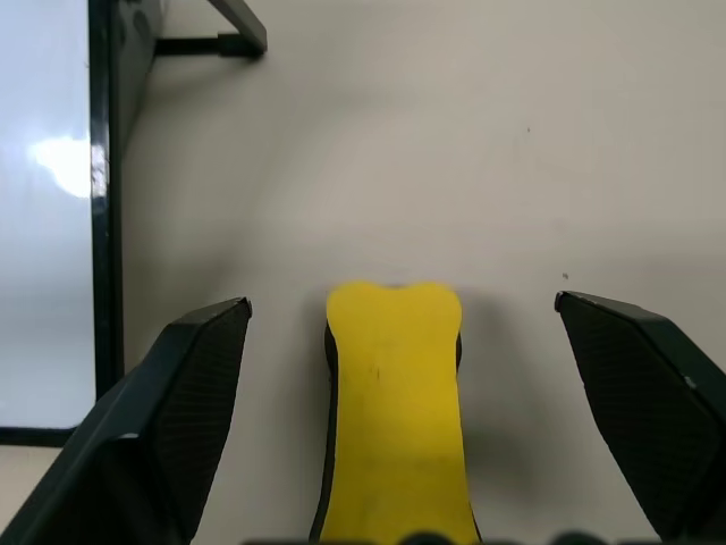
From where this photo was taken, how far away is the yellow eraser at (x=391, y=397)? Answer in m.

0.104

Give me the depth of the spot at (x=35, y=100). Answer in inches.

3.9

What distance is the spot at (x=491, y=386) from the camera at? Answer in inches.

4.6

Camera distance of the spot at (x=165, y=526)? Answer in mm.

65

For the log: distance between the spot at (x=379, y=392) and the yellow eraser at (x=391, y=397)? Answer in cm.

0.3

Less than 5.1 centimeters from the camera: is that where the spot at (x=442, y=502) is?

No.

